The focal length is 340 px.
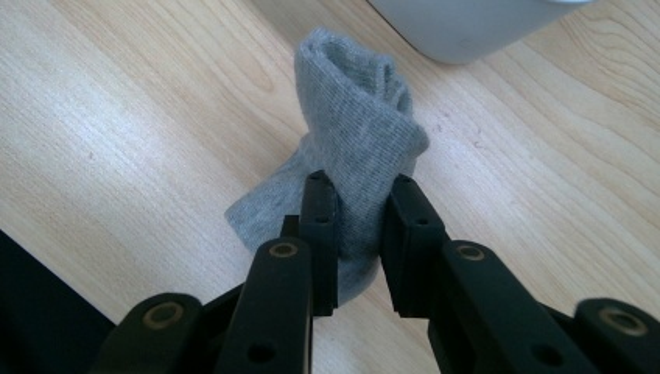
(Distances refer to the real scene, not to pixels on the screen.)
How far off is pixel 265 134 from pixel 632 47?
0.675 feet

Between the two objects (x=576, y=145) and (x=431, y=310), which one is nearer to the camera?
(x=431, y=310)

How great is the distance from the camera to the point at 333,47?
0.089 meters

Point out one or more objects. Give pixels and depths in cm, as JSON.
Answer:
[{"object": "table", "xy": [139, 117], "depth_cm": 16.1}]

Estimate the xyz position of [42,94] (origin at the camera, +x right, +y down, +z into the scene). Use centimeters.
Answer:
(-13.3, -4.3, 15.6)

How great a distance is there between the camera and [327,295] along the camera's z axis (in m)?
0.077

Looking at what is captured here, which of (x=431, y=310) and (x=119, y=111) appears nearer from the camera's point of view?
(x=431, y=310)

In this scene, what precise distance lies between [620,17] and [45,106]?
0.297 meters

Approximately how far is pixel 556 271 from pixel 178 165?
20.7cm

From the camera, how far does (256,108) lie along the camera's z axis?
166mm

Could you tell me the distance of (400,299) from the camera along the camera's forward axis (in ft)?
0.262

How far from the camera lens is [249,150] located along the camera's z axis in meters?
0.166

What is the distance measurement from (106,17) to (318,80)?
134 millimetres

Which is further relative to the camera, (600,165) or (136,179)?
(600,165)

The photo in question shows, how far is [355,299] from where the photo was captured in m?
0.174

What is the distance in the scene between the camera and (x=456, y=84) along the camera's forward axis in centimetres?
17.5

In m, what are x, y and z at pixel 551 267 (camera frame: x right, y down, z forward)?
(0.122, 0.044, 0.184)

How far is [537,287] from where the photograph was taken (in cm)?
18.4
